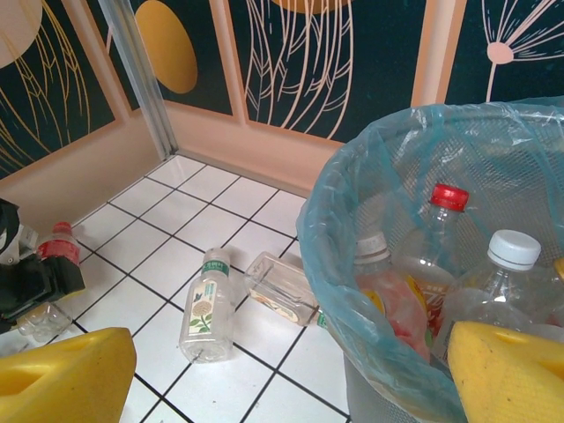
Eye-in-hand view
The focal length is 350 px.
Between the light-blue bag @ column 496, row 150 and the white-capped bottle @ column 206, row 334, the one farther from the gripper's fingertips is the white-capped bottle.
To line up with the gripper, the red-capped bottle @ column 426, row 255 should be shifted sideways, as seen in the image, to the left.
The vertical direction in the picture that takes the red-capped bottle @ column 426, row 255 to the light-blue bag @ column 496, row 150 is up.
